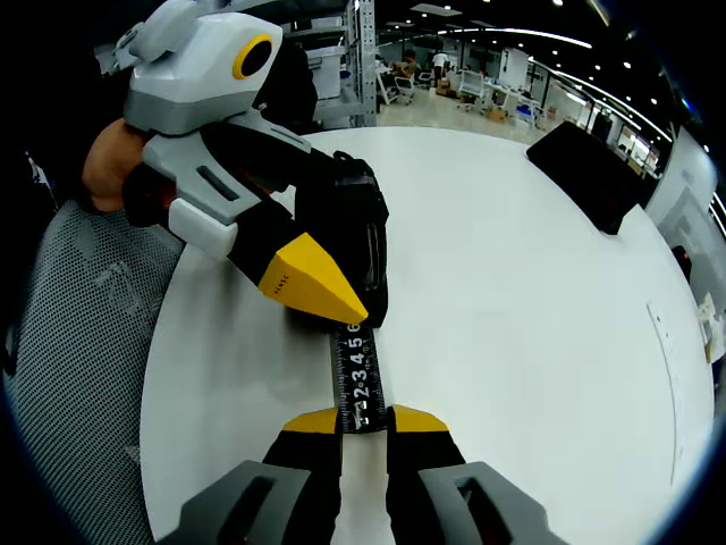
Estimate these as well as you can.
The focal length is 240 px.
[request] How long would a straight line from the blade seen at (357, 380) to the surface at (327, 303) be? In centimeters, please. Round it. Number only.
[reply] 4
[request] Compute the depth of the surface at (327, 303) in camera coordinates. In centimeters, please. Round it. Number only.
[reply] 11
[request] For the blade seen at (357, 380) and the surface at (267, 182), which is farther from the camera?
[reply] surface at (267, 182)
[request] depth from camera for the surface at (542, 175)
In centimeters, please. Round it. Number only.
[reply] 30
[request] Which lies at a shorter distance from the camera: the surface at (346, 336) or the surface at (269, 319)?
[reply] surface at (346, 336)
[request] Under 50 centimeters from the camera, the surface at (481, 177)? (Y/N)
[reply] Y
